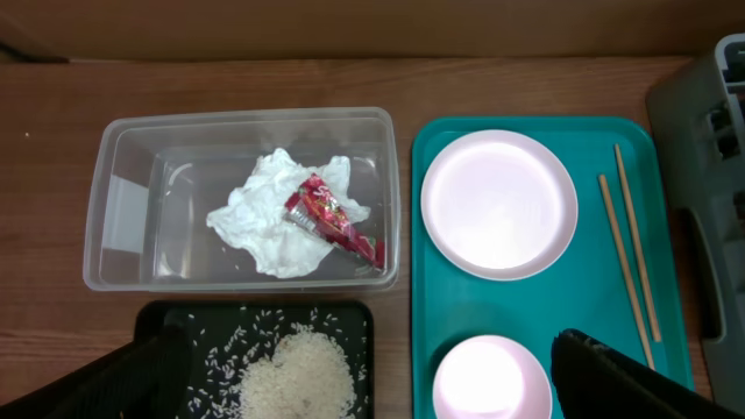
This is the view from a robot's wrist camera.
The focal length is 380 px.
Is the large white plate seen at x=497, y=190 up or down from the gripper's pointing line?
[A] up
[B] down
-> B
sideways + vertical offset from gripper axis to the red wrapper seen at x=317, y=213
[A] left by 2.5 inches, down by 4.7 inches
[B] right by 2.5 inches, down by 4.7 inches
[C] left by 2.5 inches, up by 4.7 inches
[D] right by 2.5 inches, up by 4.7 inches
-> A
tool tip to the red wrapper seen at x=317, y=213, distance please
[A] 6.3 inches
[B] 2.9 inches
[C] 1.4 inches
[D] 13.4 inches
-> D
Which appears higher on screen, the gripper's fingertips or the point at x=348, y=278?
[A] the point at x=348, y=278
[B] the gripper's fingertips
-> A
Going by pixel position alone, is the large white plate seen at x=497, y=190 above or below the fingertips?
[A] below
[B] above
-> B
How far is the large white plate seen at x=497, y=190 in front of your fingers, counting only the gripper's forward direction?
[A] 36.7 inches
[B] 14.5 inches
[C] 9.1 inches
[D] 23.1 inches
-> B
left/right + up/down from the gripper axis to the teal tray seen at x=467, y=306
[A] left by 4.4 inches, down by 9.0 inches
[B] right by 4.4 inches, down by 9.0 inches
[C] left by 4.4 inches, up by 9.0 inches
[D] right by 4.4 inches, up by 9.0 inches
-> B
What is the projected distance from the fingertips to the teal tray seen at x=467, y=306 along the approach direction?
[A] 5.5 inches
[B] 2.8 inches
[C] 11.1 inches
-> C
